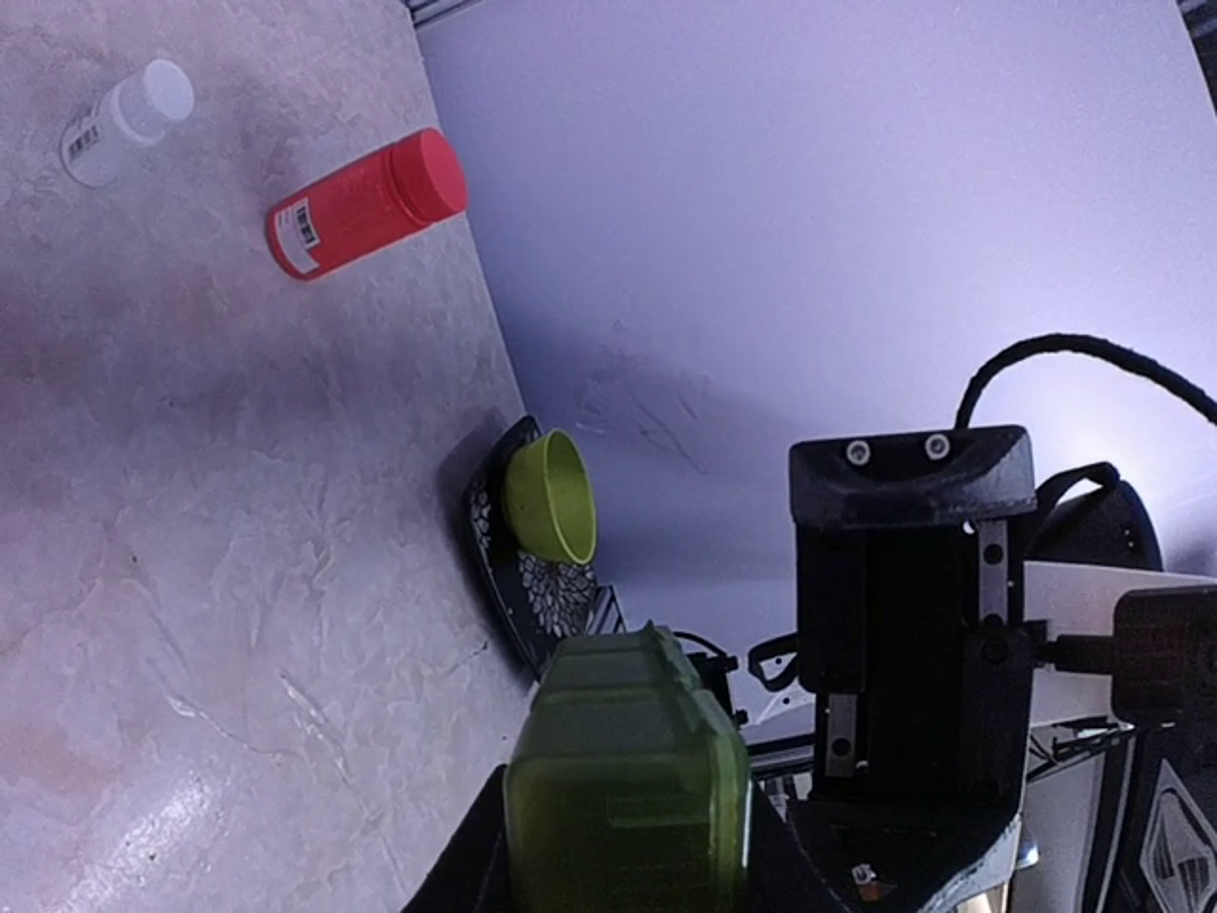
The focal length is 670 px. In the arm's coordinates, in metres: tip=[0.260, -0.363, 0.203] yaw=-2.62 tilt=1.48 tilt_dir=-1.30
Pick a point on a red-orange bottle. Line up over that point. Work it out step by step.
Red-orange bottle: pixel (404, 189)
Where the gripper would land: (37, 789)
Offset right in the picture ≈ -0.035 m (measured parallel to the ground, though from here the point appears right of the landing spot)
Offset up in the picture ≈ 0.286 m
Picture right, in the arm's axes = (cos(yaw), sin(yaw)) = (cos(-2.62), sin(-2.62)) = (-0.867, -0.498)
Picture up, in the arm's axes = (-sin(yaw), cos(yaw)) = (0.498, -0.867)
Move = offset right × picture right + offset up × picture up = -0.035 × (-0.867, -0.498) + 0.286 × (0.498, -0.867) = (0.173, -0.231) m
Goal = tip + move = (0.260, -0.363) + (0.173, -0.231) = (0.433, -0.594) m
Length of the move = √(0.173² + (-0.231)²) = 0.289 m
Already lined up (within 0.02 m)? 0.289 ≥ 0.02, so no
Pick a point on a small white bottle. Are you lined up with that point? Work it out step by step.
Small white bottle: pixel (134, 115)
Where the gripper would land: (37, 789)
Offset right in the picture ≈ -0.136 m (measured parallel to the ground, though from here the point appears right of the landing spot)
Offset up in the picture ≈ 0.191 m
Picture right, in the arm's axes = (cos(yaw), sin(yaw)) = (cos(-2.62), sin(-2.62)) = (-0.867, -0.498)
Picture up, in the arm's axes = (-sin(yaw), cos(yaw)) = (0.498, -0.867)
Move = offset right × picture right + offset up × picture up = -0.136 × (-0.867, -0.498) + 0.191 × (0.498, -0.867) = (0.213, -0.098) m
Goal = tip + move = (0.260, -0.363) + (0.213, -0.098) = (0.473, -0.461) m
Length of the move = √(0.213² + (-0.098)²) = 0.234 m
Lined up (within 0.02 m)? 0.234 ≥ 0.02, so no
